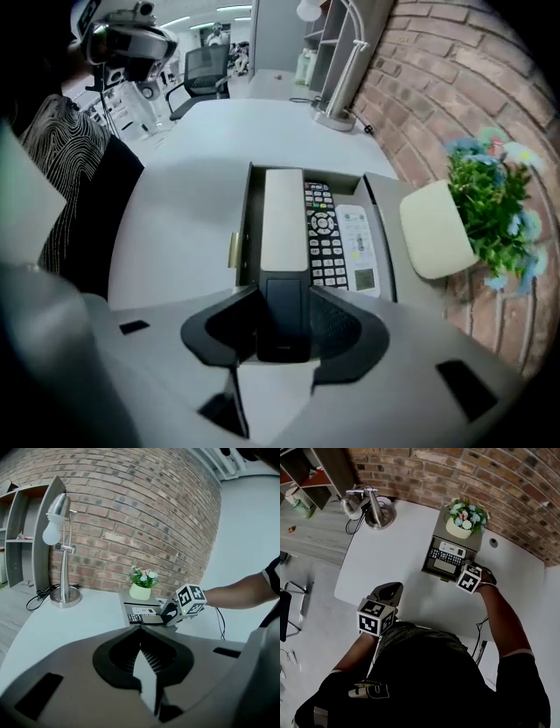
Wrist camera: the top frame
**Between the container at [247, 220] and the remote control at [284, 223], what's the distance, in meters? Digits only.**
0.063

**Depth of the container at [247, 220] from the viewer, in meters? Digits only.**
0.155

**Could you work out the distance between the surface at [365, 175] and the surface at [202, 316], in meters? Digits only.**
0.250

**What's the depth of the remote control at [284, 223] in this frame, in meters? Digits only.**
0.111

